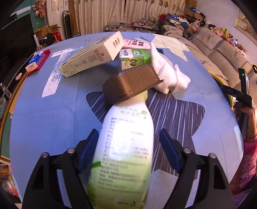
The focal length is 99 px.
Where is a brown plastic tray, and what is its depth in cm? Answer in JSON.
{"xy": [132, 83], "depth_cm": 9.7}
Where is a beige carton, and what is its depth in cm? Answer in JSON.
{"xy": [91, 54], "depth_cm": 12.6}
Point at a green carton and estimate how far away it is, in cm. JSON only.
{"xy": [136, 58], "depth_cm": 15.3}
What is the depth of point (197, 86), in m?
0.203
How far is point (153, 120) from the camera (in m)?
0.145
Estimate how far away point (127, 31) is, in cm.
30.3
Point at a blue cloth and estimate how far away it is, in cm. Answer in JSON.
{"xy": [48, 120], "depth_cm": 12.6}
